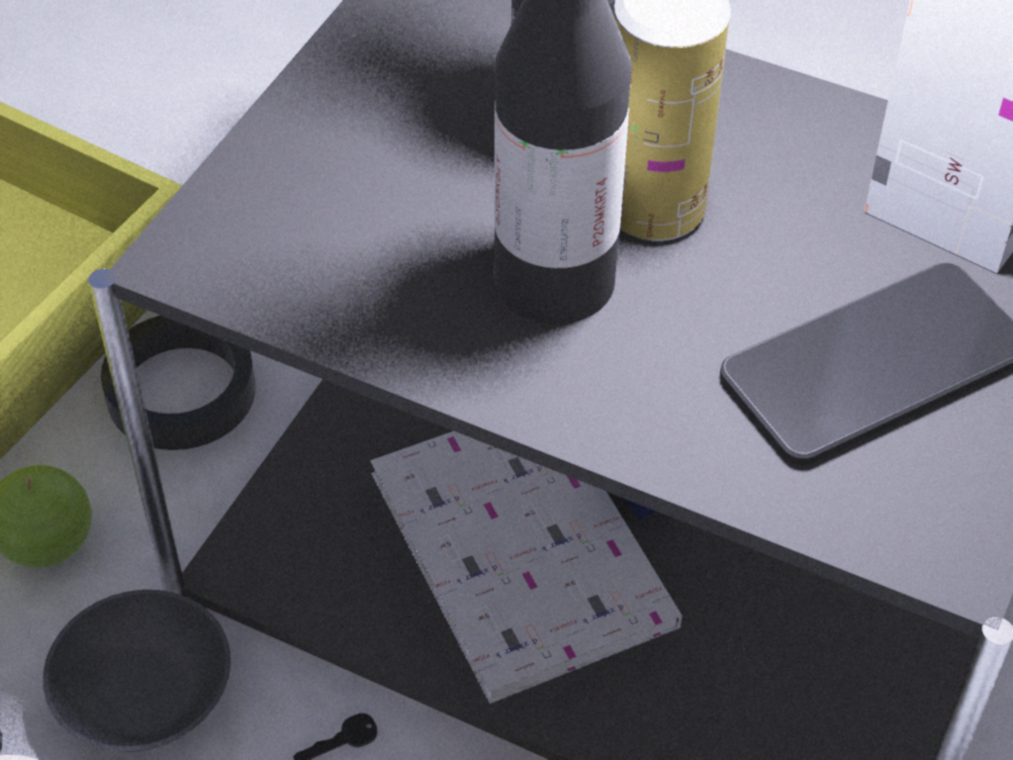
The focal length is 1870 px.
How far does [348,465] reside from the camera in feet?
3.906

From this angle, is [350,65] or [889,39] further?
[889,39]

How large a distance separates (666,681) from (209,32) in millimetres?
680

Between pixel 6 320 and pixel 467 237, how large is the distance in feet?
1.530

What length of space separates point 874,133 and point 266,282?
0.334 metres

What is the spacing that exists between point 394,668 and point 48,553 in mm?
220

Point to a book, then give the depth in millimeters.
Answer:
[521, 561], 1127 millimeters

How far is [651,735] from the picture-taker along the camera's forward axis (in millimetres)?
1068

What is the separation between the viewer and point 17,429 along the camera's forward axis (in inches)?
47.57

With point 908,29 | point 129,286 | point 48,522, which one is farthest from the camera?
point 48,522

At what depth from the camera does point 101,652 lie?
1103 millimetres

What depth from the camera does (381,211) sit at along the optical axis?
0.954m

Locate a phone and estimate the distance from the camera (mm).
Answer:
(871, 362), 881 mm

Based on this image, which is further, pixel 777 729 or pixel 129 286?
pixel 777 729

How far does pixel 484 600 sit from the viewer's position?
1.109 m

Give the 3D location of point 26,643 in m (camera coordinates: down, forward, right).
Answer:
(0.158, 1.117, -0.287)

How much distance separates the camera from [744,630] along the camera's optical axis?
3.654 feet

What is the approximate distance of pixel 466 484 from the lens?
1.164 meters

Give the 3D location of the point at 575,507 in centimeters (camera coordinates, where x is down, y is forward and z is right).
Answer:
(7.9, 115.3, 4.2)
